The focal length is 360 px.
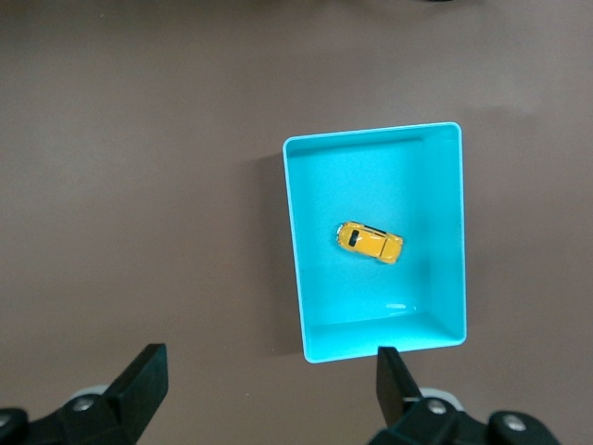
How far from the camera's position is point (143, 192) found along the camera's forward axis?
56.7 centimetres

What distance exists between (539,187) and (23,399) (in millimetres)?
941

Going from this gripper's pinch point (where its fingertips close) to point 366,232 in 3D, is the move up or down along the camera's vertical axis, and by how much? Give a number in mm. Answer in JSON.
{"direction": "up", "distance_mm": 47}

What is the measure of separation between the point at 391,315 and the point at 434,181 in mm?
236

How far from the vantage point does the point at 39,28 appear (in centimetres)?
52.7

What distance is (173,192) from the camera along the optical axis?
0.569 m

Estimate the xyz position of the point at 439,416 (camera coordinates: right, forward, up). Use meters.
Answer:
(0.039, 0.099, -0.054)

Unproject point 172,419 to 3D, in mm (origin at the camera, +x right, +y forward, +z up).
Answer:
(-220, 621, -341)

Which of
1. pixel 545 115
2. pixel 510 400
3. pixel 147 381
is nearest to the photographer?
pixel 147 381

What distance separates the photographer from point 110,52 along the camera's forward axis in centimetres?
53.6

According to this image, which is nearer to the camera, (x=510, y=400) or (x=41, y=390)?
(x=41, y=390)

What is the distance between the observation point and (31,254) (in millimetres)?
570

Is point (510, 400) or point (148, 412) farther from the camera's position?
point (510, 400)

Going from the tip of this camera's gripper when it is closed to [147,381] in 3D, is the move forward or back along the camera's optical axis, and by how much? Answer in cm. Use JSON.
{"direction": "back", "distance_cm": 3.3}

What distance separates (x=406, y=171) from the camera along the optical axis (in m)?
0.585

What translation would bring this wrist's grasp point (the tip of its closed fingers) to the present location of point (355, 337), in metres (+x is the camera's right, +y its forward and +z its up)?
(0.099, 0.396, -0.118)

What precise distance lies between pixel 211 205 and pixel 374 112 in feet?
0.982

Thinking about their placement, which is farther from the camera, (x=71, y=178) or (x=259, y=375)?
(x=259, y=375)

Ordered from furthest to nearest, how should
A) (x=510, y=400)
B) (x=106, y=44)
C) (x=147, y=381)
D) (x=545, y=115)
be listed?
(x=510, y=400)
(x=545, y=115)
(x=106, y=44)
(x=147, y=381)

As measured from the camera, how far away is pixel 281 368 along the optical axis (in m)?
0.619

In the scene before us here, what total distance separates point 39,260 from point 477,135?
2.424 feet

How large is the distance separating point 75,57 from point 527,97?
712 millimetres

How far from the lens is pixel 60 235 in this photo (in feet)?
1.866

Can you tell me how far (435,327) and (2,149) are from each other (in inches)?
28.74

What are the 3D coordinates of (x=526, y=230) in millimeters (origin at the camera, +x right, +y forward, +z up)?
(390, 608, -11)

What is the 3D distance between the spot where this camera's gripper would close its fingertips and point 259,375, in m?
0.501

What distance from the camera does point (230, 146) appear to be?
56.5 centimetres
